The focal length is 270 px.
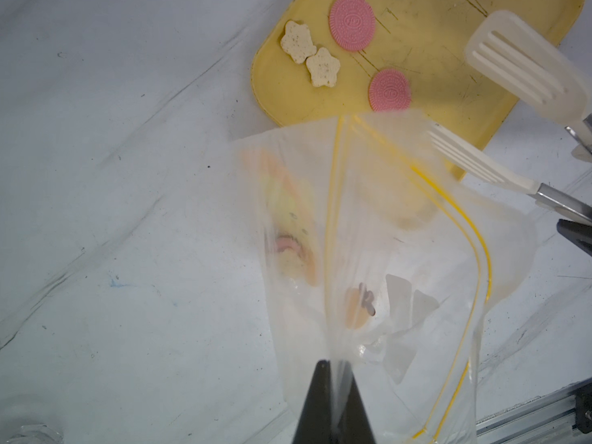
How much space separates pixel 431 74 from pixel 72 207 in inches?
13.29

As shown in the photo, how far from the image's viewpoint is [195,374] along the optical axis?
0.28 m

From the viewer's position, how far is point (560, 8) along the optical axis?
250 mm

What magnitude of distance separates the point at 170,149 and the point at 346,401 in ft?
0.76

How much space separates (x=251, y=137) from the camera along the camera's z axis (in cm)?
24.7

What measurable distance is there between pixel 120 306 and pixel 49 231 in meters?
0.08

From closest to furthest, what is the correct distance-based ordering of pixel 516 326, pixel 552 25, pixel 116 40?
pixel 116 40
pixel 552 25
pixel 516 326

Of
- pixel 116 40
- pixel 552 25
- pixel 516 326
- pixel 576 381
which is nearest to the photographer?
pixel 116 40

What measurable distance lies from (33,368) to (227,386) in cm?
16.4

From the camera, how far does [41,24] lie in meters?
0.22

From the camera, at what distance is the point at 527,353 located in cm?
33.1

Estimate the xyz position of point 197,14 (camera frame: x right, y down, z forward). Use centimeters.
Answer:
(-7.7, -15.6, 22.5)

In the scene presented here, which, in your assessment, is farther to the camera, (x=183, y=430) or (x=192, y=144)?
(x=183, y=430)

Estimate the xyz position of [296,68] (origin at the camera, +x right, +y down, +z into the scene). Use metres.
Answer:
(0.002, -0.126, 0.238)

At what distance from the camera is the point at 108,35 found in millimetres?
224

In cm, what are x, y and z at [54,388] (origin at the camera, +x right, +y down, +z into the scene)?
(-21.4, 13.9, 27.3)

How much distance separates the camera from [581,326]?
0.33 m

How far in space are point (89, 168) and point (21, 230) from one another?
7.0 centimetres

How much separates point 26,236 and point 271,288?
201 millimetres

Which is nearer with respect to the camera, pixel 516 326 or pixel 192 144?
pixel 192 144

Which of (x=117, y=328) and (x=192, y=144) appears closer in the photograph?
(x=192, y=144)

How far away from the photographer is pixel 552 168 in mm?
285

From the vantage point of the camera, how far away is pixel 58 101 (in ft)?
0.75
